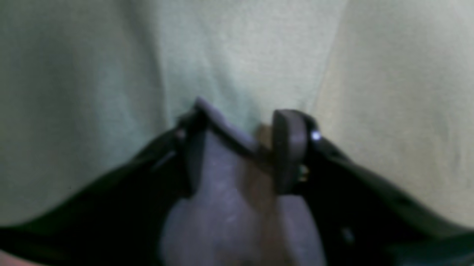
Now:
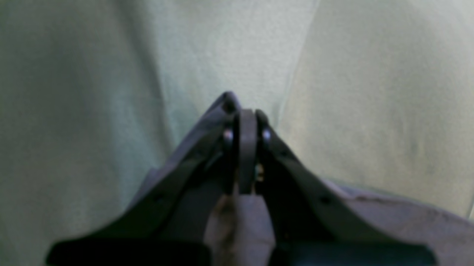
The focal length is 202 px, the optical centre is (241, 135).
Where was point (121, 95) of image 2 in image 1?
[112, 83]
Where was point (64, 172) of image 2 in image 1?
[37, 178]
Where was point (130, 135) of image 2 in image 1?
[122, 134]
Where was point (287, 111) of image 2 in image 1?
[317, 110]
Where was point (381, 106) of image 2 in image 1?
[425, 109]
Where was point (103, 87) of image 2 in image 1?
[89, 72]
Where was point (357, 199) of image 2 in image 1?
hidden
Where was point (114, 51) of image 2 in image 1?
[105, 27]
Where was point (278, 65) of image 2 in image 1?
[307, 53]
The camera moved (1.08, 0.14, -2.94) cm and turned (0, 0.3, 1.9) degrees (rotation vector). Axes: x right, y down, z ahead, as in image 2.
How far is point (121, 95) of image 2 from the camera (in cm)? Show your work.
Same point in image 1: (112, 83)
Lens distortion: small
With the camera's turn undone = (112, 83) rotated by (0, -0.3, -1.9) degrees = (109, 87)
Disparity in x = 109 - 121 = -12 px
Pixels from centre = 109 - 241 = -132 px
Depth = (focal length * move right - pixels from centre * move ahead) / disparity = (202 * 1.08 - (-132) * (-2.94)) / (-12) = (218.16 - 388.08) / (-12) = -169.92 / (-12) = 14.2 cm
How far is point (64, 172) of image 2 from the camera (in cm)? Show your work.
Same point in image 1: (37, 178)
Lens distortion: small
With the camera's turn undone = (37, 178) rotated by (0, -0.3, -1.9) degrees = (36, 185)
Disparity in x = 36 - 64 = -28 px
Pixels from centre = 36 - 241 = -205 px
Depth = (focal length * move right - pixels from centre * move ahead) / disparity = (202 * 1.08 - (-205) * (-2.94)) / (-28) = (218.16 - 602.7) / (-28) = -384.54 / (-28) = 13.7 cm
